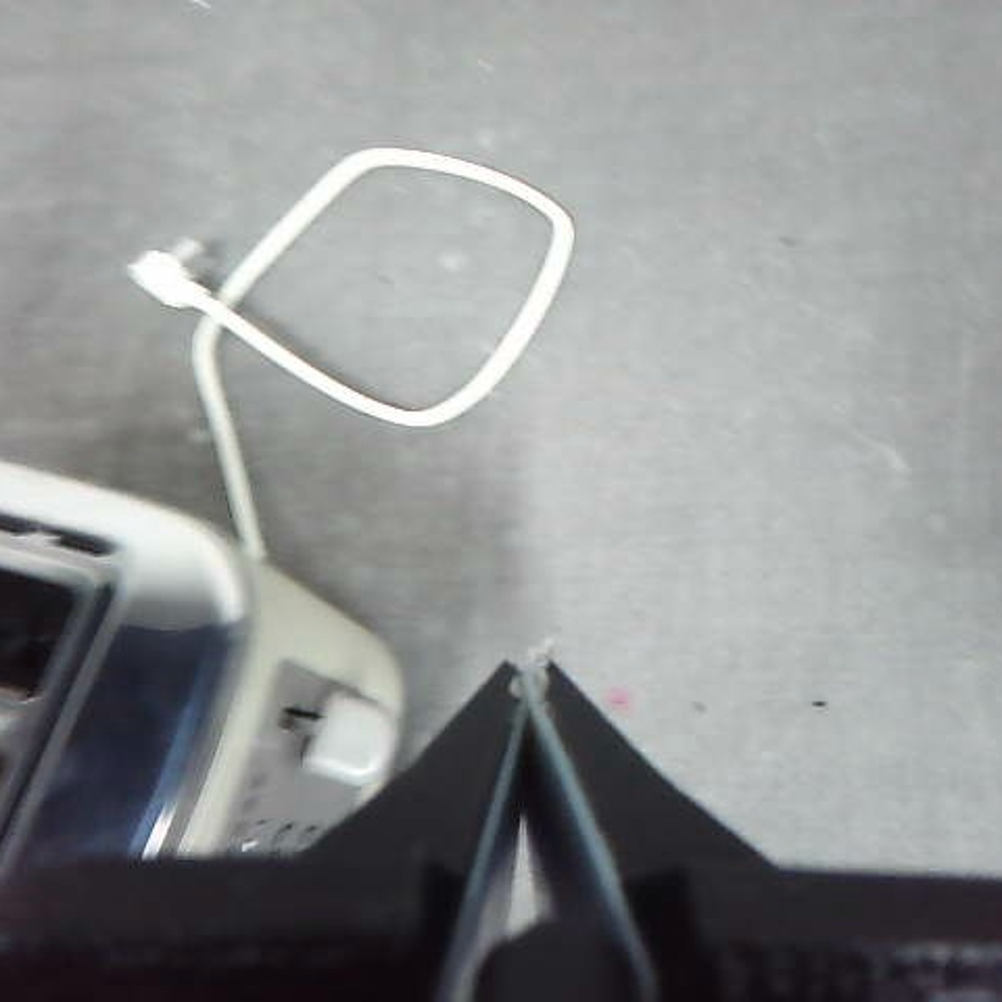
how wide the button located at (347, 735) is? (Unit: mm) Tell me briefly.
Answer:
That'd be about 28 millimetres.
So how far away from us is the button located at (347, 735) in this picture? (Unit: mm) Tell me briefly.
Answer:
302 millimetres, roughly.
